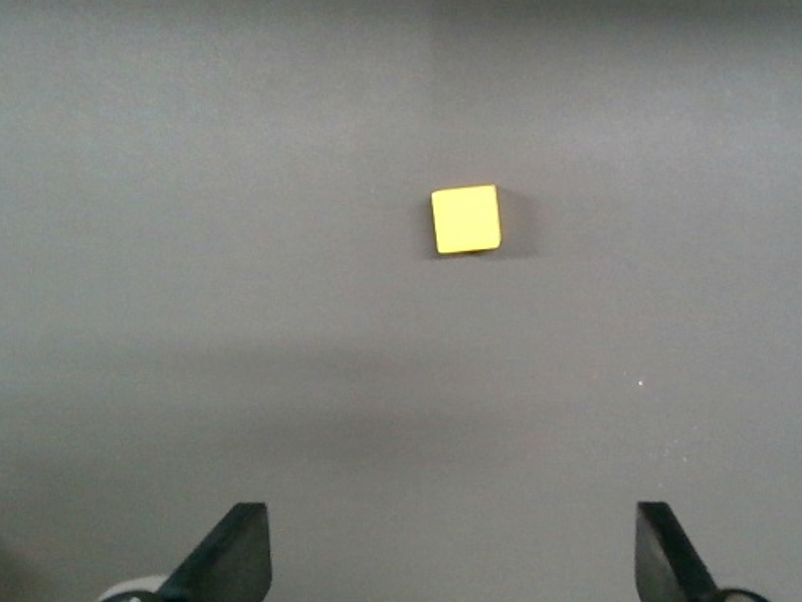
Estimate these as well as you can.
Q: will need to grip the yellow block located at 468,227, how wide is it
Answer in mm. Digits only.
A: 50
